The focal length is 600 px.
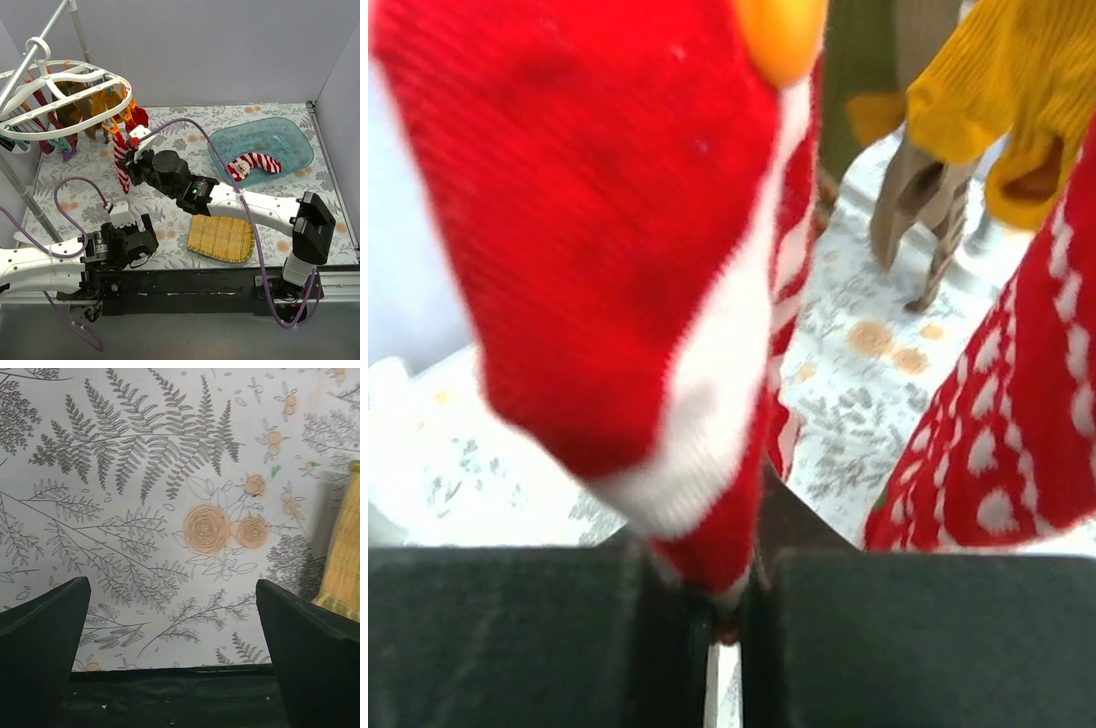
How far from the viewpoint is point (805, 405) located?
48.9 centimetres

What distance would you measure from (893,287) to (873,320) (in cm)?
4.6

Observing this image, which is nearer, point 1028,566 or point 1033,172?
point 1028,566

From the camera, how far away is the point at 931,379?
19.40 inches

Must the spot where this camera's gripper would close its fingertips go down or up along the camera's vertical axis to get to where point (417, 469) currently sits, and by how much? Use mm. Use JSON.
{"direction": "down", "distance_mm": 62}

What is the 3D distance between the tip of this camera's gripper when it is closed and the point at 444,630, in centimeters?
11.8

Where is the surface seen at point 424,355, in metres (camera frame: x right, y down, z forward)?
(-0.295, -0.008, 0.572)

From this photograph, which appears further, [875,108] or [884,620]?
[875,108]

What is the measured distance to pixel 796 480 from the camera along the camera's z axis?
450mm

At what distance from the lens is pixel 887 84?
1.408ft

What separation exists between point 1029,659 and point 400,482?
50.6 centimetres

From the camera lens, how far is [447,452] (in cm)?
49.0

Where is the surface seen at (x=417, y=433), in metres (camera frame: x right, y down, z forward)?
(-0.261, 0.057, 0.493)

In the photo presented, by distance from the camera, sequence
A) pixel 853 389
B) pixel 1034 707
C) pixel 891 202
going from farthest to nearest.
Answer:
pixel 853 389 → pixel 891 202 → pixel 1034 707

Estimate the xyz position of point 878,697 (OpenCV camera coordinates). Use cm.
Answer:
(0.7, 1.7, 3.0)

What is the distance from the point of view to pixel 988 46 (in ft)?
0.839

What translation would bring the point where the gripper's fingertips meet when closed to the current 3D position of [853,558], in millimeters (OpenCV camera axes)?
(7, -10, -115)

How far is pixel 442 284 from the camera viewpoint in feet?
1.784

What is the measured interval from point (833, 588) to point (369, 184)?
530mm

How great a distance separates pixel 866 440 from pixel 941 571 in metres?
0.444

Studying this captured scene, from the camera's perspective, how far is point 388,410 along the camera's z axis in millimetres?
495

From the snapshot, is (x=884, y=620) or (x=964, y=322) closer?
(x=884, y=620)

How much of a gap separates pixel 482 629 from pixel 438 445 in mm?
521

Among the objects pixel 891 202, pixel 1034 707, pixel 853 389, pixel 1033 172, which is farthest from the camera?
pixel 853 389

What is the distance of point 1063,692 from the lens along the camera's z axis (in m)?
0.030

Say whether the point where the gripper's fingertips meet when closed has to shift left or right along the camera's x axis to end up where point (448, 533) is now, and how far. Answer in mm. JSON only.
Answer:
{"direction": "left", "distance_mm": 210}
